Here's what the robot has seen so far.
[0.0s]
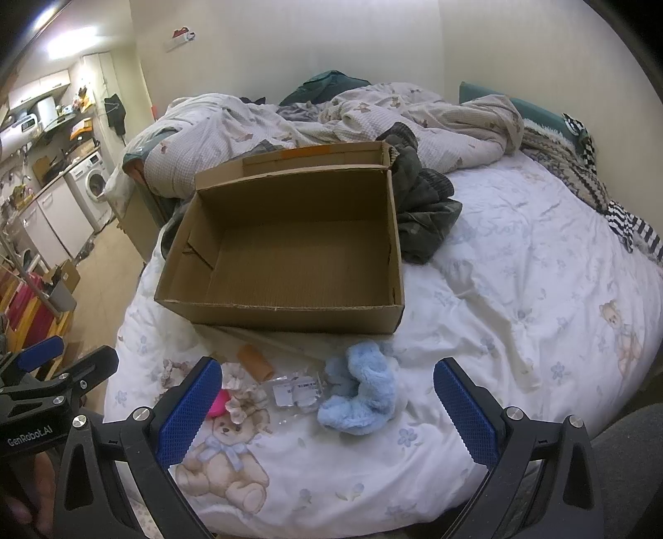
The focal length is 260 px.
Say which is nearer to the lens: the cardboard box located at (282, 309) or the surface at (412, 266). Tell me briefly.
It's the cardboard box located at (282, 309).

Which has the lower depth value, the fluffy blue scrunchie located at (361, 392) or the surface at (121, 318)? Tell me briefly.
It looks like the fluffy blue scrunchie located at (361, 392) is nearer.

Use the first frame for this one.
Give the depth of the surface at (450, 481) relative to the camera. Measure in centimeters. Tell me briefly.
Maybe 17 centimeters.

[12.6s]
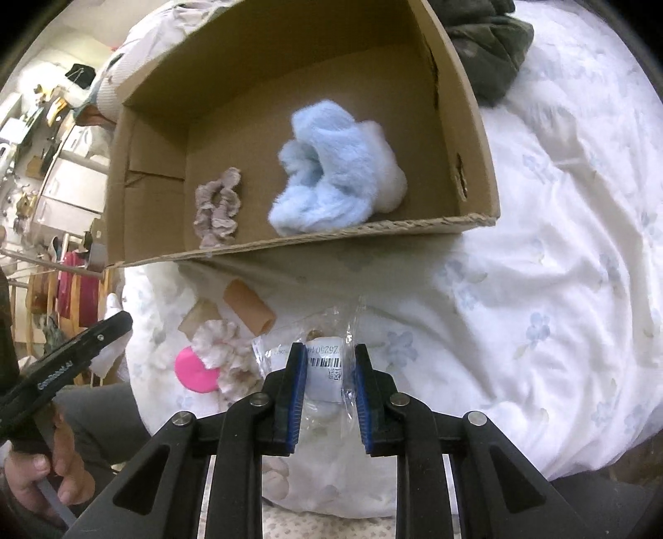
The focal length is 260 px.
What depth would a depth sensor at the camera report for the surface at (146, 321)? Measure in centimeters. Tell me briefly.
Depth: 27 centimeters.

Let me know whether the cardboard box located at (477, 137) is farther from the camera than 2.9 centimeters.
Yep

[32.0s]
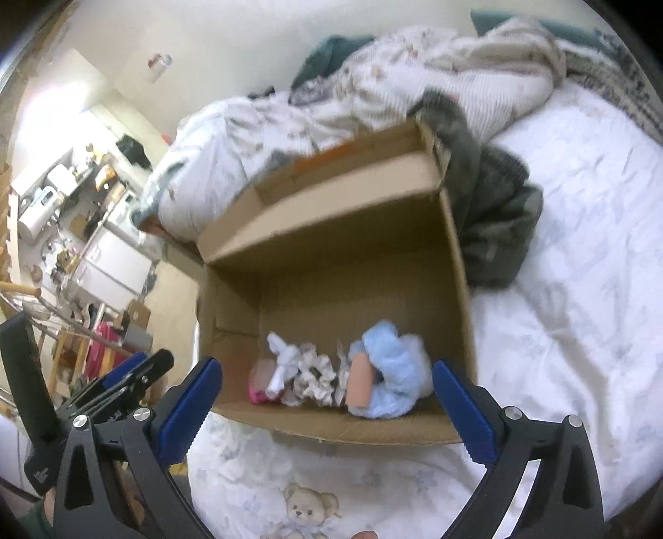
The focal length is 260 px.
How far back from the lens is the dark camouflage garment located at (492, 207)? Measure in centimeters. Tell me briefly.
Around 22 centimeters.

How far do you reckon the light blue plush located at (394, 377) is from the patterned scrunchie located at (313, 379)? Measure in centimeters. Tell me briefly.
Looks like 10 centimeters.

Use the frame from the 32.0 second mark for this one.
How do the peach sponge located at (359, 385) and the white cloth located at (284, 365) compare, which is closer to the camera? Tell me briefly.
The peach sponge is the nearer one.

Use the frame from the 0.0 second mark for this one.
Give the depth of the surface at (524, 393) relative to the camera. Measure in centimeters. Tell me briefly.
Its depth is about 20 centimeters.

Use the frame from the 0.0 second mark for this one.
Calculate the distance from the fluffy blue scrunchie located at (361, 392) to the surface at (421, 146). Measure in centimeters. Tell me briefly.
About 55 centimeters apart.

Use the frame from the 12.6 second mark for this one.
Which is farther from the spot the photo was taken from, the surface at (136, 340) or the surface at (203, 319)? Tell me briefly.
The surface at (136, 340) is the more distant one.

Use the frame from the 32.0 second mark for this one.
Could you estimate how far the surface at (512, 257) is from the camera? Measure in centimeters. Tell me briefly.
Estimated at 22 centimeters.

